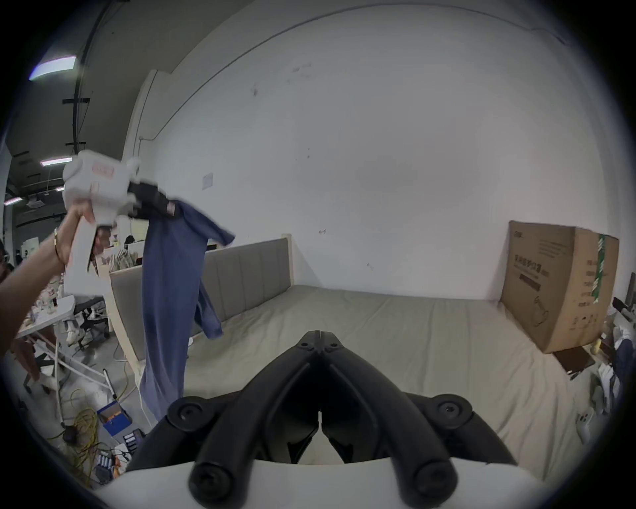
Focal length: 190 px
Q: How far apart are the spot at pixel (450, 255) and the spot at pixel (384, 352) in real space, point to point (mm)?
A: Close to 748 mm.
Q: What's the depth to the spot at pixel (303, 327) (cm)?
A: 80.7 cm or so.
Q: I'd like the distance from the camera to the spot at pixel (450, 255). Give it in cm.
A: Roughly 95.3 cm from the viewpoint.
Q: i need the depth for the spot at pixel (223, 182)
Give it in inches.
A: I'd say 65.9 in.
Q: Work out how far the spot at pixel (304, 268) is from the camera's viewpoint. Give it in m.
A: The camera is 1.413 m from the spot at pixel (304, 268).
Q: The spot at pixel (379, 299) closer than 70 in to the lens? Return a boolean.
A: True
